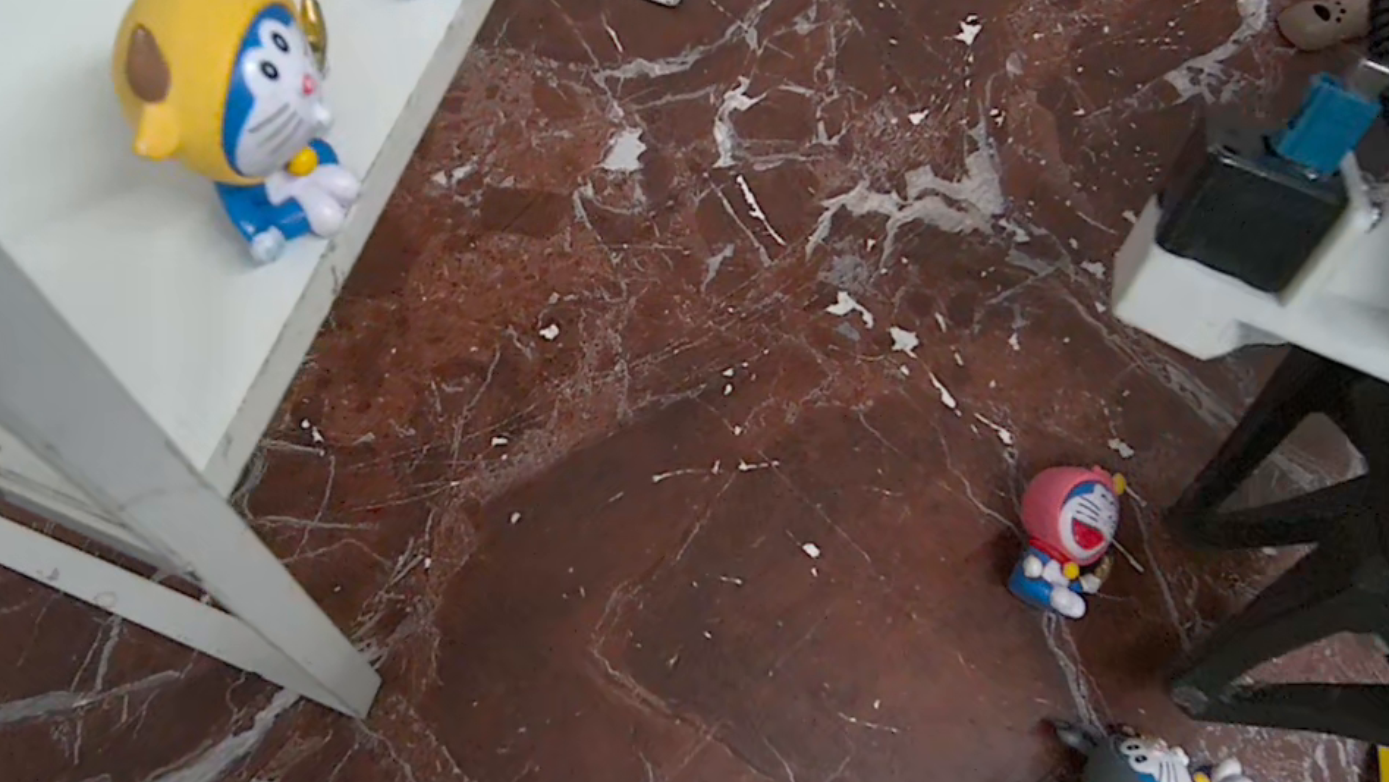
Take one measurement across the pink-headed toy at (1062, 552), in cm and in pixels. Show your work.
True size ≈ 4.3 cm
Opposite edges: (1052, 610), (1078, 466)
Size in the image = √((1078 - 1052)² + (610 - 466)²) = 146 px
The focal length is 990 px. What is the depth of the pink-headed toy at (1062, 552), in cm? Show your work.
Distance from the camera = focal length · true size / size in the image = 990 · 4.3 / 146 = 29.2 cm
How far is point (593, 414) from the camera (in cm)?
33.8
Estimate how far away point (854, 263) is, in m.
0.37
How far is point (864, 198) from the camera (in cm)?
37.9
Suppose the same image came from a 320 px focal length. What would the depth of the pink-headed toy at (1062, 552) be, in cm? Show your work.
Distance from the camera = focal length · true size / size in the image = 320 · 4.3 / 146 = 9.4 cm
